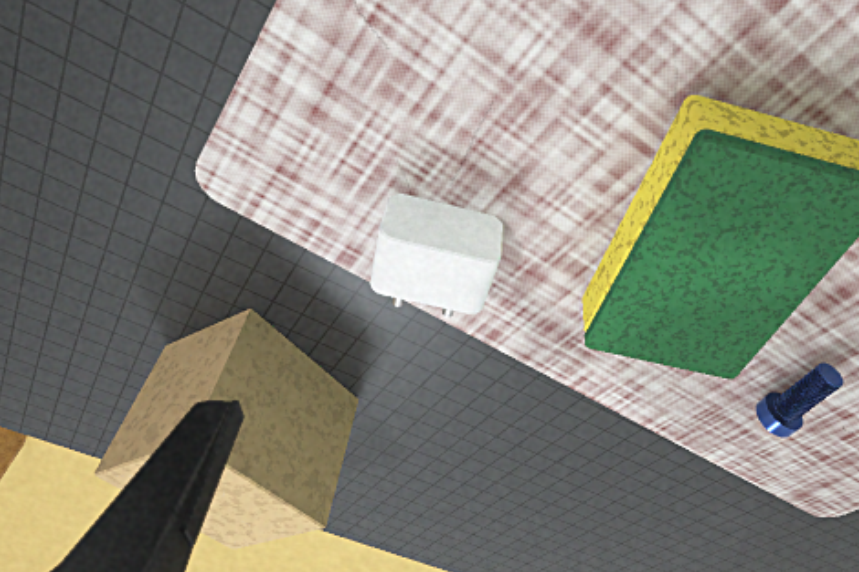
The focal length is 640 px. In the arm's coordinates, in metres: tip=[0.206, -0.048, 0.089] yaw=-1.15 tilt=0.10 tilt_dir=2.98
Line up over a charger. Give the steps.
Charger: pixel (435, 254)
Where the gripper would land: (551, 75)
Offset right in the image ≈ -0.033 m
Offset up in the image ≈ -0.051 m
Image right, in the arm's axes = (cos(yaw), sin(yaw)) = (cos(-1.15), sin(-1.15)) = (0.408, -0.913)
Image up, in the arm's axes = (-sin(yaw), cos(yaw)) = (0.913, 0.408)
Move = offset right × image right + offset up × image up = -0.033 × (0.408, -0.913) + (-0.051) × (0.913, 0.408) = (-0.060, 0.009) m
Target = tip + move = (0.206, -0.048) + (-0.060, 0.009) = (0.146, -0.039) m
Length of the move = √((-0.060)² + 0.009²) = 0.061 m
Lined up to begin with (within 0.02 m)? 0.061 ≥ 0.02, so no
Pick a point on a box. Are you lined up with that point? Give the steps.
Box: pixel (271, 441)
Where the gripper would land: (551, 75)
Offset right in the image ≈ -0.100 m
Offset up in the image ≈ -0.136 m
Image right, in the arm's axes = (cos(yaw), sin(yaw)) = (cos(-1.15), sin(-1.15)) = (0.408, -0.913)
Image up, in the arm's axes = (-sin(yaw), cos(yaw)) = (0.913, 0.408)
Move = offset right × image right + offset up × image up = -0.100 × (0.408, -0.913) + (-0.136) × (0.913, 0.408) = (-0.165, 0.036) m
Target = tip + move = (0.206, -0.048) + (-0.165, 0.036) = (0.041, -0.012) m
Length of the move = √((-0.165)² + 0.036²) = 0.169 m
Lined up (within 0.02 m)? 0.169 ≥ 0.02, so no
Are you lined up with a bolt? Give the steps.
Bolt: pixel (797, 401)
Where the gripper would land: (551, 75)
Offset right in the image ≈ 0.112 m
Offset up in the image ≈ -0.134 m
Image right, in the arm's axes = (cos(yaw), sin(yaw)) = (cos(-1.15), sin(-1.15)) = (0.408, -0.913)
Image up, in the arm's axes = (-sin(yaw), cos(yaw)) = (0.913, 0.408)
Move = offset right × image right + offset up × image up = 0.112 × (0.408, -0.913) + (-0.134) × (0.913, 0.408) = (-0.077, -0.157) m
Target = tip + move = (0.206, -0.048) + (-0.077, -0.157) = (0.129, -0.205) m
Length of the move = √((-0.077)² + (-0.157)²) = 0.175 m
Lined up (within 0.02 m)? 0.175 ≥ 0.02, so no
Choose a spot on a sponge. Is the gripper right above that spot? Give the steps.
Sponge: pixel (728, 236)
Where the gripper would land: (551, 75)
Offset right in the image ≈ 0.055 m
Offset up in the image ≈ -0.037 m
Image right, in the arm's axes = (cos(yaw), sin(yaw)) = (cos(-1.15), sin(-1.15)) = (0.408, -0.913)
Image up, in the arm's axes = (-sin(yaw), cos(yaw)) = (0.913, 0.408)
Move = offset right × image right + offset up × image up = 0.055 × (0.408, -0.913) + (-0.037) × (0.913, 0.408) = (-0.011, -0.065) m
Target = tip + move = (0.206, -0.048) + (-0.011, -0.065) = (0.195, -0.113) m
Length of the move = √((-0.011)² + (-0.065)²) = 0.066 m
Lined up (within 0.02 m)? 0.066 ≥ 0.02, so no
